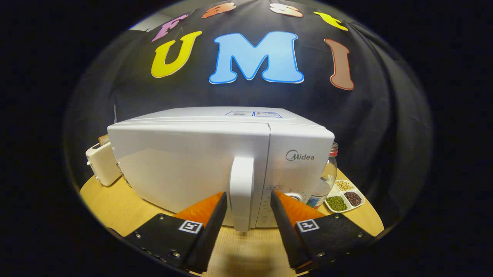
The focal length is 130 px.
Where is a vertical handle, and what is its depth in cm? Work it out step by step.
Pixel: (242, 167)
Endpoints: (229, 193), (252, 194)
Apparent span = √((252 - 229)² + (194 - 193)²) = 23 px
Real span ≈ 2.0 cm
Depth = focal length · real span / apparent span = 130 · 2.0 / 23 = 11.3 cm
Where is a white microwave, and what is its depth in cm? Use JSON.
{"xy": [194, 152], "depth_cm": 11.8}
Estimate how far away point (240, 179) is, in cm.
10.3
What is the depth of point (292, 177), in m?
0.13
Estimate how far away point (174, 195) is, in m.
0.16
